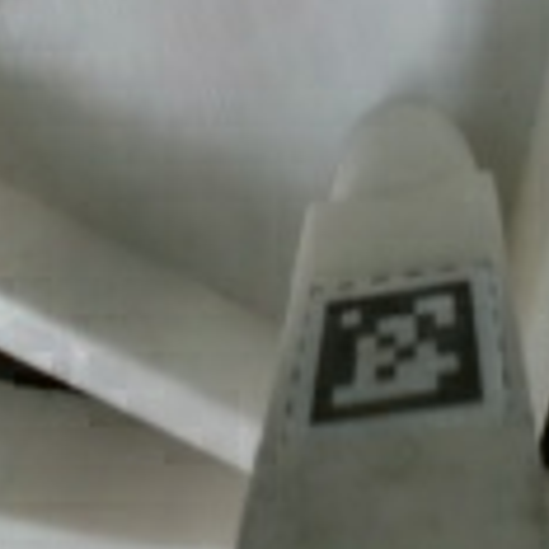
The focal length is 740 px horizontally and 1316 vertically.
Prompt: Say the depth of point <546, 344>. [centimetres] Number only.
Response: 12.7

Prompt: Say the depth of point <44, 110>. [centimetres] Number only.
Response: 15.8

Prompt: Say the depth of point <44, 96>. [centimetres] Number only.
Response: 15.7

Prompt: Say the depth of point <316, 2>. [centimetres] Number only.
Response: 14.5

